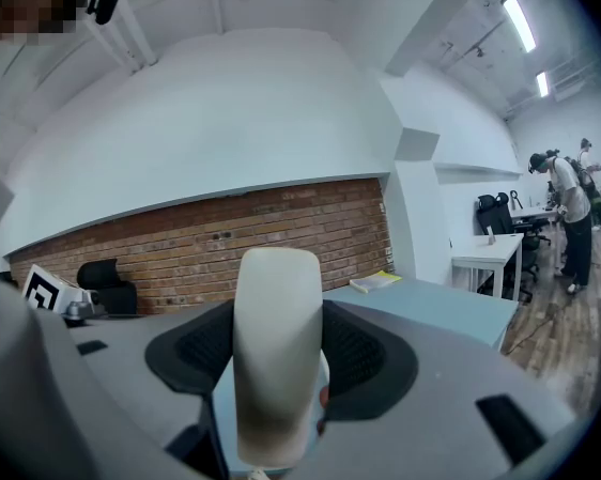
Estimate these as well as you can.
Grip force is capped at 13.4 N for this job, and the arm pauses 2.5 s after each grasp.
Operator: Roughly how far is the spot located at (278,352) from pixel (325,83) in the actual scene (centimeters)?
Robot: 142.8 centimeters
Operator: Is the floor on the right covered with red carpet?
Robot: No, it looks like wood.
Operator: Hey, which is nearer the camera, pixel (186,88) or the spot located at (278,352)?
Robot: the spot located at (278,352)
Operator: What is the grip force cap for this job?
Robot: The grip force cap is 13.4 N.
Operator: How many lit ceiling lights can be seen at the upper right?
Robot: Two lit ceiling lights can be seen there.
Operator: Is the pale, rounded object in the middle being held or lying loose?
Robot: It is being held between the gripper's two dark jaws.
